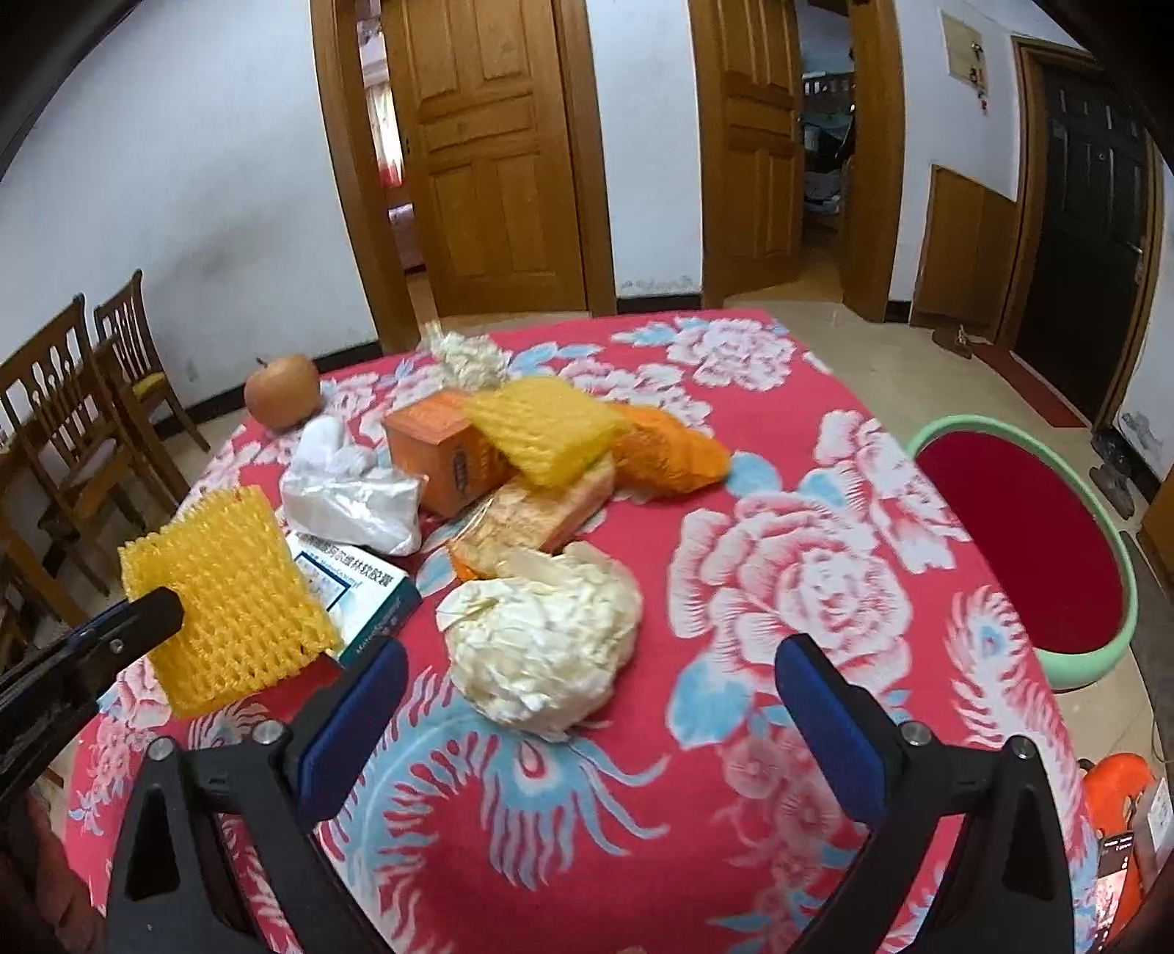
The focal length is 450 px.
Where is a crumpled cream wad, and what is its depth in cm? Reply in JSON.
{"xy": [547, 639], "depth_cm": 12.6}
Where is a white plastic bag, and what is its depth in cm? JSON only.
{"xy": [351, 492], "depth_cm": 18.6}
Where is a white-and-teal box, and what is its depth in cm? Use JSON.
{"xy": [367, 594], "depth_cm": 16.9}
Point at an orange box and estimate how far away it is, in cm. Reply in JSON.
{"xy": [442, 455], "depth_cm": 19.4}
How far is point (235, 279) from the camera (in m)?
1.284
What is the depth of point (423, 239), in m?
1.755
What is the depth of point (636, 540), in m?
0.205
